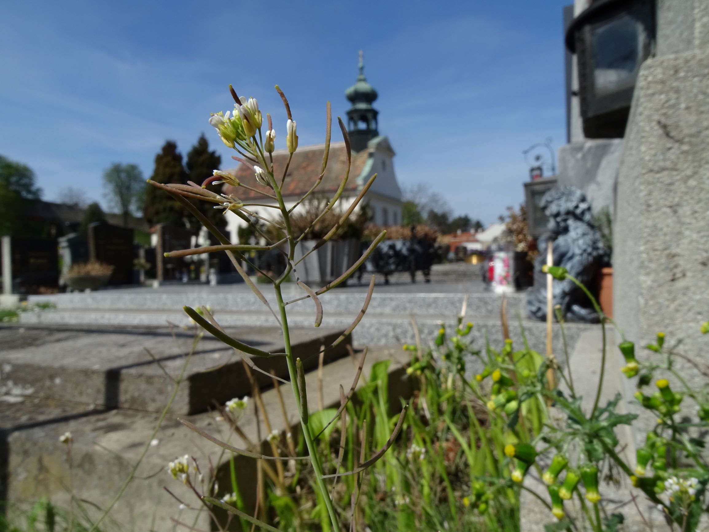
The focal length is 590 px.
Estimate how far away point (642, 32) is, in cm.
118.3
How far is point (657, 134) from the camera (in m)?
0.851
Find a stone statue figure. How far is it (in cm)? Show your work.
Pixel: (568, 255)
Edges: (565, 318), (570, 186)
Span in the image = sqrt((570 - 565)^2 + (318 - 186)^2) = 132 px
Actual span ≈ 36.6 cm
Depth = focal length * actual span / span in the image = 590 * 36.6 / 132 = 163.6 cm
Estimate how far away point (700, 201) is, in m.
0.836
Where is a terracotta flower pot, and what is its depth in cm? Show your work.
Pixel: (606, 291)
Edges: (605, 268), (607, 315)
Span in the image = sqrt((607 - 605)^2 + (315 - 268)^2) = 47 px
Actual span ≈ 13.0 cm
Depth = focal length * actual span / span in the image = 590 * 13.0 / 47 = 163.2 cm
